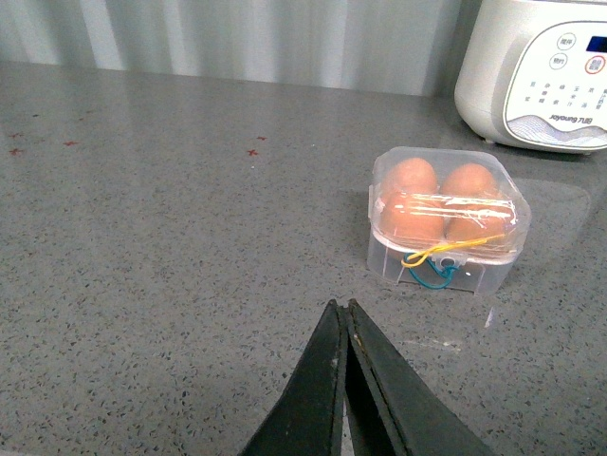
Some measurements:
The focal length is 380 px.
Operator: What's the grasp width for the egg at <412, 220>?
A) 8 centimetres
B) 37 centimetres
C) 18 centimetres
D) 4 centimetres
Robot: D
Operator: Distance of the box at <450, 216> from the lens?
A) 24 centimetres
B) 14 centimetres
Robot: A
Operator: So how far away from us is the egg at <412, 220> in this picture?
A) 16 centimetres
B) 24 centimetres
Robot: B
